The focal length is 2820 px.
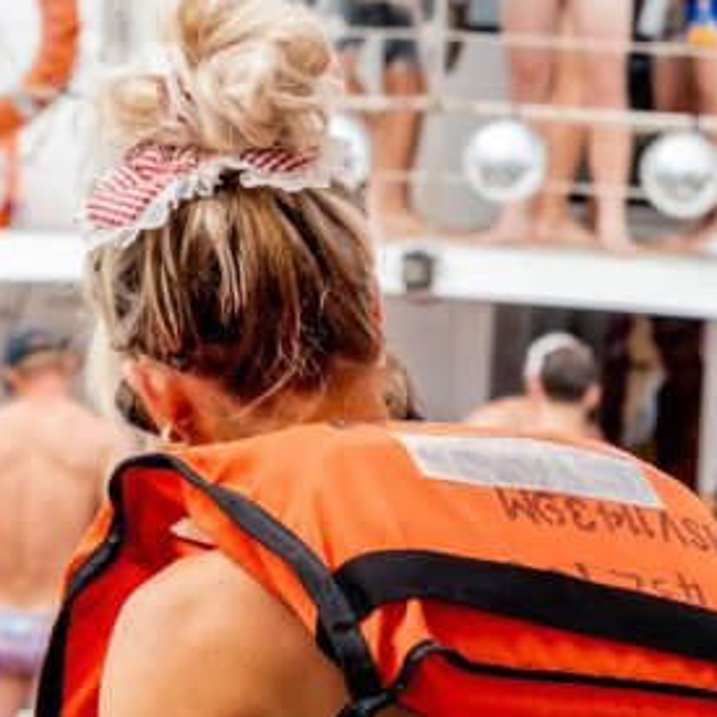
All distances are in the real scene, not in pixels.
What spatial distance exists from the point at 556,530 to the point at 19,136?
23.9ft

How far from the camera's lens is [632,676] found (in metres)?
2.15

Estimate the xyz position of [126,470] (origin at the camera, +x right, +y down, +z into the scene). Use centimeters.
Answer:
(-18, 8, 213)

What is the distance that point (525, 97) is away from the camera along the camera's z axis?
9.28 m

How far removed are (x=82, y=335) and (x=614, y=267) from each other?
18.8 ft

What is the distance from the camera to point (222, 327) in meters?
2.20

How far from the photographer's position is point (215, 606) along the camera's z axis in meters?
2.05

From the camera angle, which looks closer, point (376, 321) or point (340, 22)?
point (376, 321)

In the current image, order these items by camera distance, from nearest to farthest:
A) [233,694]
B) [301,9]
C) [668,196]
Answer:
1. [233,694]
2. [301,9]
3. [668,196]

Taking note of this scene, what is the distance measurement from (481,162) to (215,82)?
20.6 ft

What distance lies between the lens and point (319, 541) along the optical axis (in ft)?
6.73

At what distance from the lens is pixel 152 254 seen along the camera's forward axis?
7.27 ft

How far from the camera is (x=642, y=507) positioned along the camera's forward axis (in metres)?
2.26

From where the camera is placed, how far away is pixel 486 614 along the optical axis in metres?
2.08

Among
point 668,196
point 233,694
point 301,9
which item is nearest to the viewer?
point 233,694

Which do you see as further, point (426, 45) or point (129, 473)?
point (426, 45)

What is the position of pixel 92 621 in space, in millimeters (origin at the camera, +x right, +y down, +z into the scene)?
(-208, 206, 2202)

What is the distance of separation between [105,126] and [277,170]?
178 mm

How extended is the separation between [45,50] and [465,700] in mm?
6993

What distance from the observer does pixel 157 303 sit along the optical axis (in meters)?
2.20

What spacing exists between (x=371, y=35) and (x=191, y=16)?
6446 mm

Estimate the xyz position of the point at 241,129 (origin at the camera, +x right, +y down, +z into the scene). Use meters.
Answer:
(-0.09, -0.18, 2.26)
